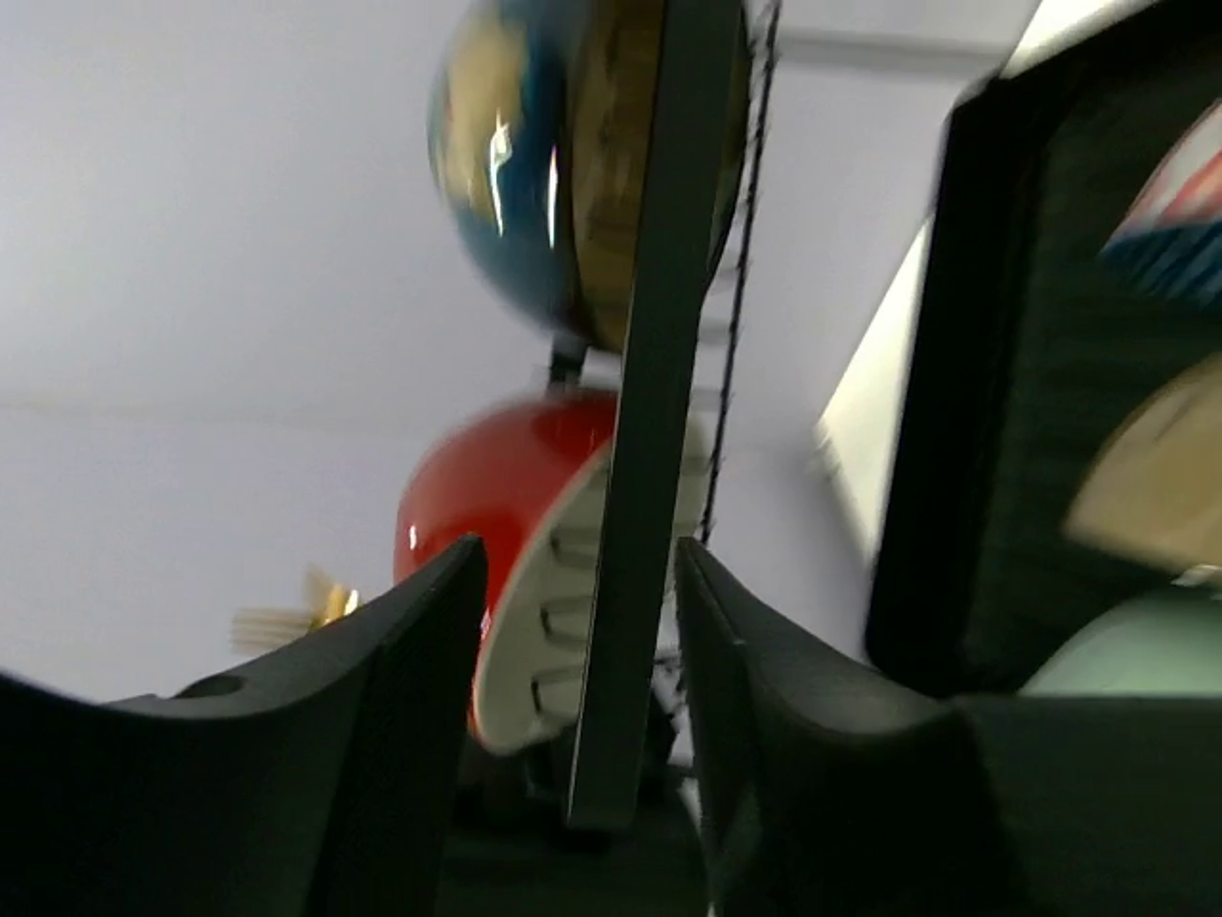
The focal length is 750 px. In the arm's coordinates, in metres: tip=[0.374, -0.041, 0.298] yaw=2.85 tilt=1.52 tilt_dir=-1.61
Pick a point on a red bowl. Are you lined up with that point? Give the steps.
Red bowl: pixel (516, 478)
Spot straight below the gripper: (1197, 598)
Gap right in the image ≈ -0.040 m
Gap up in the image ≈ 0.032 m
Image right, in the arm's axes = (cos(yaw), sin(yaw)) = (cos(2.85), sin(2.85)) = (-0.958, 0.287)
Image up, in the arm's axes = (-sin(yaw), cos(yaw)) = (-0.287, -0.958)
Move = gap right * image right + gap up * image up = -0.040 * (-0.958, 0.287) + 0.032 * (-0.287, -0.958) = (0.029, -0.042) m
New position = tip + move = (0.374, -0.041) + (0.029, -0.042) = (0.403, -0.083) m
Distance to move = sqrt(0.029^2 + (-0.042)^2) = 0.051 m
Lined up (within 0.02 m)? 0.051 >= 0.02, so no
